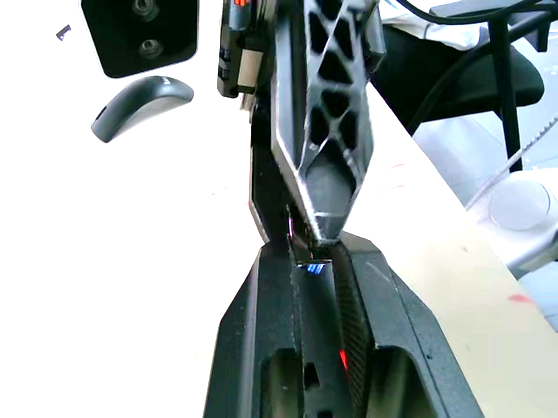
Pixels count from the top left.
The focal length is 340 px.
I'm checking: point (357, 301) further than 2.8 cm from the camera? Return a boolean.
True
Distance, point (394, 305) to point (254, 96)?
Roughly 9.6 cm.
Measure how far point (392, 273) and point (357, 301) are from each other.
Roughly 1.2 cm.
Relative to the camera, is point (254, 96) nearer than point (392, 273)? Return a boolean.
False
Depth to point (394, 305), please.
Roughly 6.6 cm.
